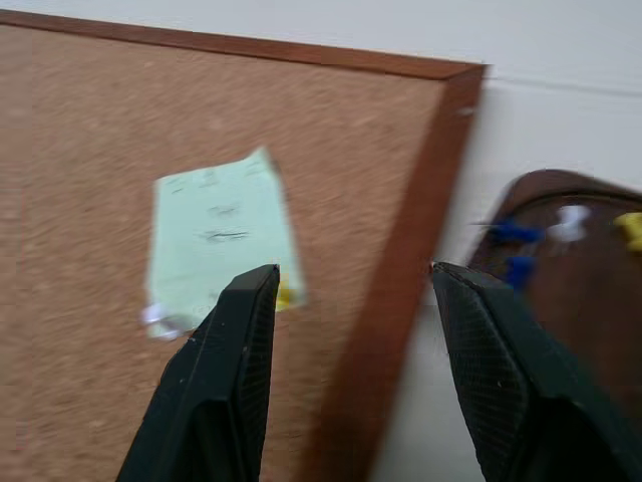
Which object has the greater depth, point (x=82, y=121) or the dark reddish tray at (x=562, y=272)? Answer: point (x=82, y=121)
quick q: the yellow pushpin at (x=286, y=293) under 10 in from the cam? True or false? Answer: true
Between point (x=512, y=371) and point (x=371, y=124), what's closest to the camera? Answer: point (x=512, y=371)
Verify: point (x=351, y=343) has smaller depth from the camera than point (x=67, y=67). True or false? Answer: true
